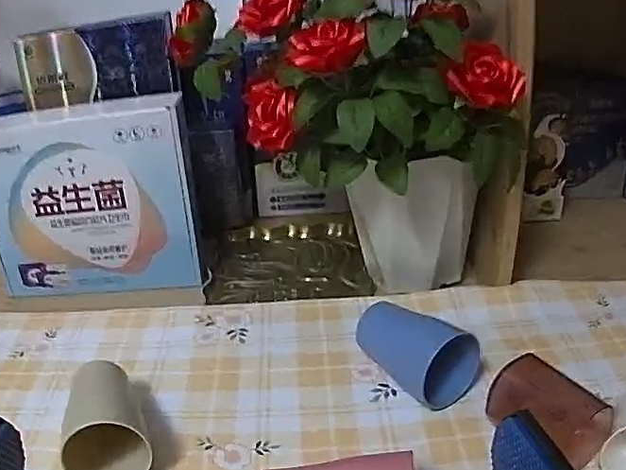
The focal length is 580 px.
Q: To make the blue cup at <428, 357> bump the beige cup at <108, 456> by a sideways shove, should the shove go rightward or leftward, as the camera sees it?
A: leftward
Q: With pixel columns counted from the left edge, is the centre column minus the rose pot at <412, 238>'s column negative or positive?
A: negative
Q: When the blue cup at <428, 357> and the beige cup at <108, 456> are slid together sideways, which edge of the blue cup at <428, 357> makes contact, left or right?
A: left
